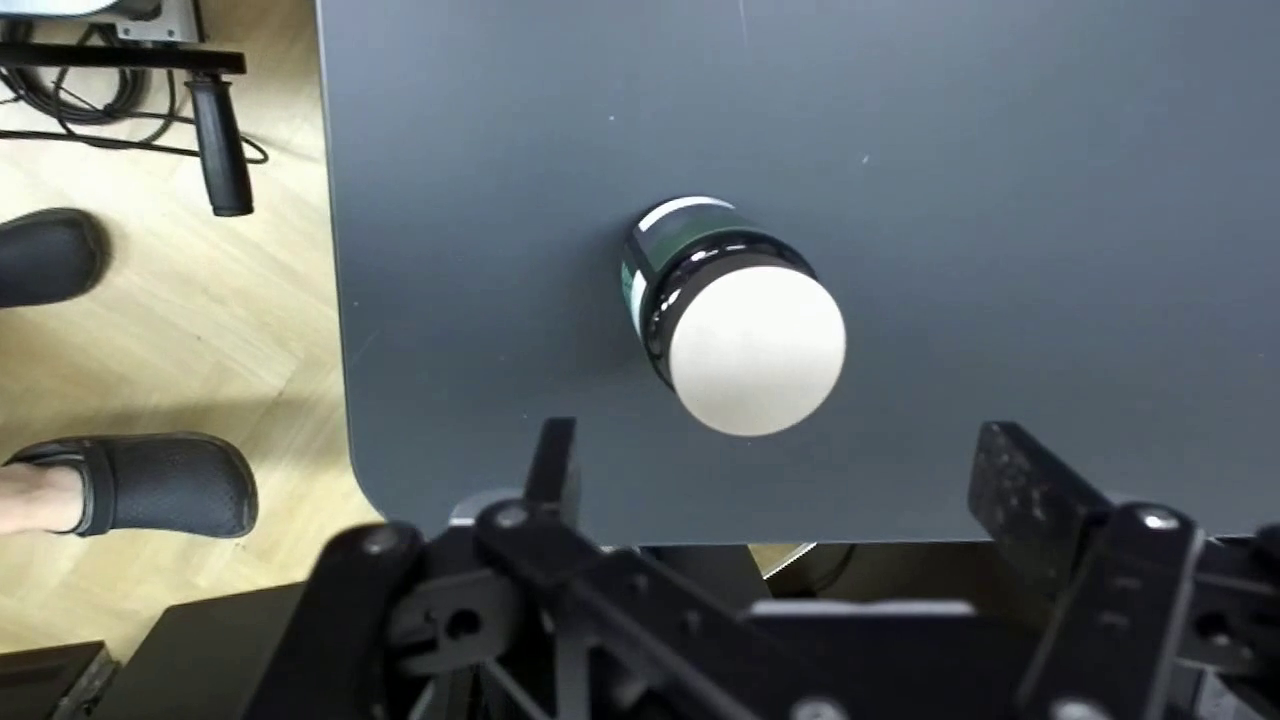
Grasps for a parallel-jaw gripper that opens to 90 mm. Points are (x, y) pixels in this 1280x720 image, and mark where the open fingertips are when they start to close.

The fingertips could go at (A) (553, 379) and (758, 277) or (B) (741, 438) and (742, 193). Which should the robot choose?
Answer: B

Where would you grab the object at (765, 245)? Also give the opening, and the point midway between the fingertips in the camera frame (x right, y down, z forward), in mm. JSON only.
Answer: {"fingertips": [[639, 392], [831, 241]], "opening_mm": 82, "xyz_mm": [30, -15, 250]}

